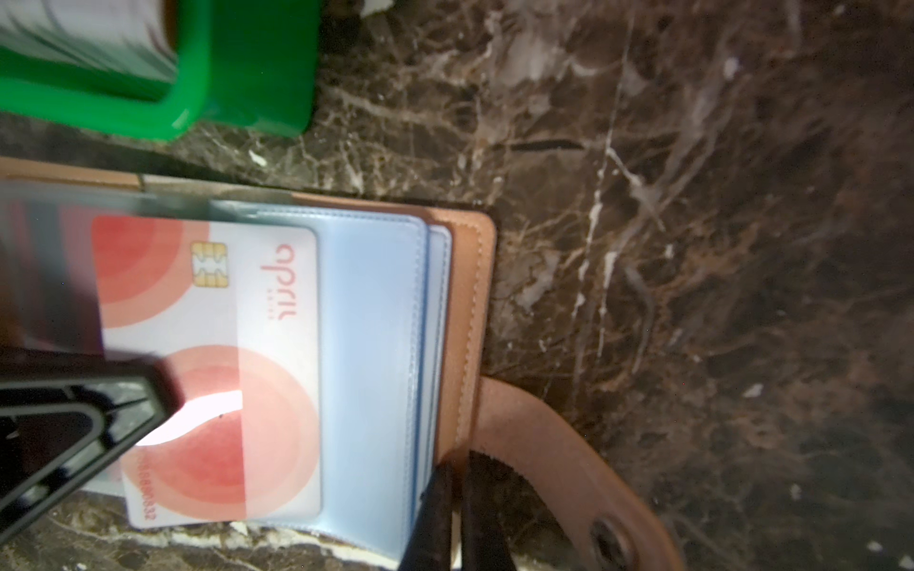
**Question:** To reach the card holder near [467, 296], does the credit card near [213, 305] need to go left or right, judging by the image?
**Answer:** right

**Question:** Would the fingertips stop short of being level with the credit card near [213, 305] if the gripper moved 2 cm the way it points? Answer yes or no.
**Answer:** no

